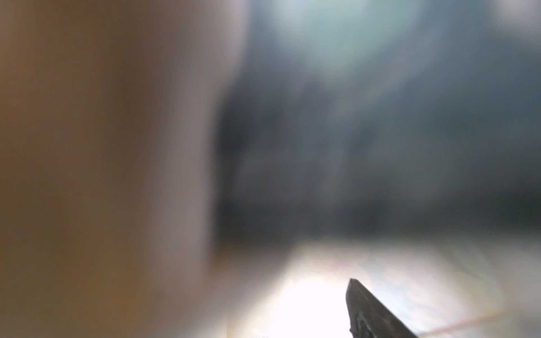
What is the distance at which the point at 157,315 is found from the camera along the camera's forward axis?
0.231 feet

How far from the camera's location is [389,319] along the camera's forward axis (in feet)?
0.22

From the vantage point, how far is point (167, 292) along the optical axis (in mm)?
175

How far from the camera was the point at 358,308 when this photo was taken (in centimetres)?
8.0

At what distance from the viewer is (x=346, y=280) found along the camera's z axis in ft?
0.55

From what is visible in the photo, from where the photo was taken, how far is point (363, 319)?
0.08 metres

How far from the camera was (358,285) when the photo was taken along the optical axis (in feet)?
0.28
